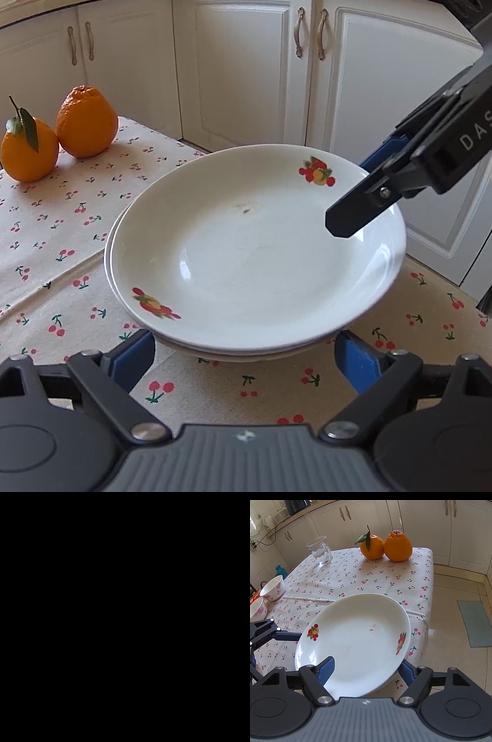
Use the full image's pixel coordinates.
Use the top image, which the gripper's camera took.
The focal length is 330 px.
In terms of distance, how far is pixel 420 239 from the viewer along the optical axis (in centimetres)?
82.7

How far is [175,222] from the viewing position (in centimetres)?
21.4

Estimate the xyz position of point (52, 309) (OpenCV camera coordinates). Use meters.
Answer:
(-0.142, 0.045, 0.208)

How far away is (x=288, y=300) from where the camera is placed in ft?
0.569

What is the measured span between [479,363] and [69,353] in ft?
0.713

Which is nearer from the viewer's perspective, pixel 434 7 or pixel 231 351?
pixel 231 351

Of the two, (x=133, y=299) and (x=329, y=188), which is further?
(x=329, y=188)

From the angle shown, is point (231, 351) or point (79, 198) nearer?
point (231, 351)

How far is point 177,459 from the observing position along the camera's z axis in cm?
5.0

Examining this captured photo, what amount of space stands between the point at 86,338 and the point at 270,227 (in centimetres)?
14.3

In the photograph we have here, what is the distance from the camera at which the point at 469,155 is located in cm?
10.4

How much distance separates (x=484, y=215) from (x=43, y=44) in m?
1.358

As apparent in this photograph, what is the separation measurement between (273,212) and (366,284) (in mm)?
90

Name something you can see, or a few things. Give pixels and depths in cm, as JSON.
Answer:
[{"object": "cherry-print tablecloth", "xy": [7, 269], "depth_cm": 23.5}, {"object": "top plate", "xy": [258, 261], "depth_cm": 19.5}]

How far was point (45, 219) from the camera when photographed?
0.288 meters

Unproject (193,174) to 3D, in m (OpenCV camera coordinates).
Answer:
(-0.038, -0.052, 0.233)

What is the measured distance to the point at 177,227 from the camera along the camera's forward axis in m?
0.214

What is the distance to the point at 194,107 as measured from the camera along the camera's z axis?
4.077ft
